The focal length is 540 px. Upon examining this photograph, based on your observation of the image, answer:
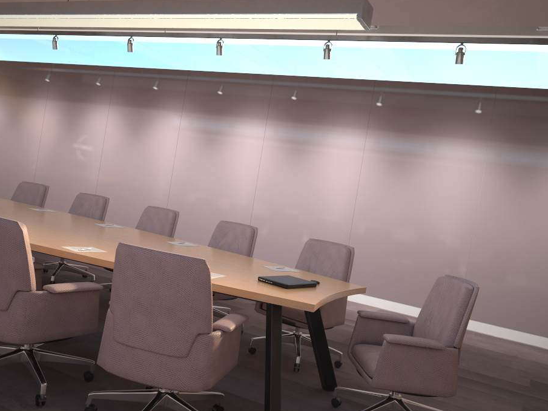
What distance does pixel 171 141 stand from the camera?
28.7ft

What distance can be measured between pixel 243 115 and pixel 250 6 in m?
4.71

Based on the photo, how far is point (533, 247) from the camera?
643 centimetres

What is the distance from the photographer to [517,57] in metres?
6.90

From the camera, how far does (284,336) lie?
433 cm

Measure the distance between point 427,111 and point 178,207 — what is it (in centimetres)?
408

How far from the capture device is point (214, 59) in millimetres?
8863

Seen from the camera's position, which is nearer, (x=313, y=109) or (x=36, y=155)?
(x=313, y=109)

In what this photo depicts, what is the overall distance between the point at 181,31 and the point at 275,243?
386 centimetres

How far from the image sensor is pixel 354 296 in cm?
734

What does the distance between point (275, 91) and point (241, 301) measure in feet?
11.0

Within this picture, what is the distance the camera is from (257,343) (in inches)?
181

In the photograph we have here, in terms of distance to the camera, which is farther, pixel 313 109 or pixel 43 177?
pixel 43 177

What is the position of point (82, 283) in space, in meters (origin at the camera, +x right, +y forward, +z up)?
(-1.06, 2.99, -0.43)

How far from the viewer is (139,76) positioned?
9.09 m

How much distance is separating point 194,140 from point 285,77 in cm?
180

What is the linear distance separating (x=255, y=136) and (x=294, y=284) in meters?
5.14

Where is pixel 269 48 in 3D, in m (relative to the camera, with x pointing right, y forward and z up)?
(-0.08, 8.43, 2.48)

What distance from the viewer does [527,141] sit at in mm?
6506

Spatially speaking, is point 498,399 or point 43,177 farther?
point 43,177

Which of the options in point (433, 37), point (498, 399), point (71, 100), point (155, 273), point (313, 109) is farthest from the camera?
point (71, 100)

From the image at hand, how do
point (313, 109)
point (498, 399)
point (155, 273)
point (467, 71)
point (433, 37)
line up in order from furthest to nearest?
point (313, 109) > point (467, 71) > point (433, 37) > point (498, 399) > point (155, 273)

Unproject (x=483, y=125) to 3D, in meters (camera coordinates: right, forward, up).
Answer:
(2.62, 6.73, 1.00)
